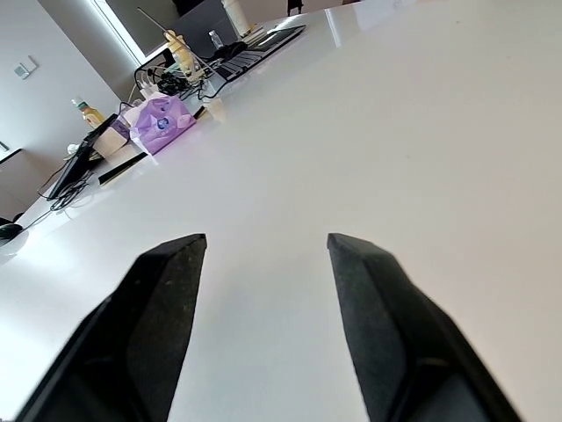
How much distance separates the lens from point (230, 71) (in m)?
0.720

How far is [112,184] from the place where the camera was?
1.673ft

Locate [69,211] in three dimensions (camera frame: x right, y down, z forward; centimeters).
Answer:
(-40.1, -2.9, 52.8)

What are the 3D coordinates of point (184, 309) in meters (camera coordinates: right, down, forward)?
(-0.027, 0.026, 0.082)

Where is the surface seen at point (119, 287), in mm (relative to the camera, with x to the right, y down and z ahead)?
(-38, 15, 66)

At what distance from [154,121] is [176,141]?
2.43 inches

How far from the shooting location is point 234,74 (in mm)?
671

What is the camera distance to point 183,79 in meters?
1.129

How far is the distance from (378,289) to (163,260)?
0.184ft

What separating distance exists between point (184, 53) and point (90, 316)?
1189 mm

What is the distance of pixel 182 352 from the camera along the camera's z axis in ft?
0.264

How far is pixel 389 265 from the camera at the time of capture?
6.9 cm

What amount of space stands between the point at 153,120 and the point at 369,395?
57.2 centimetres

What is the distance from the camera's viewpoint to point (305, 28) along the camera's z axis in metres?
0.673

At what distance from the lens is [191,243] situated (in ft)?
0.299

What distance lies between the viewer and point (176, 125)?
532mm
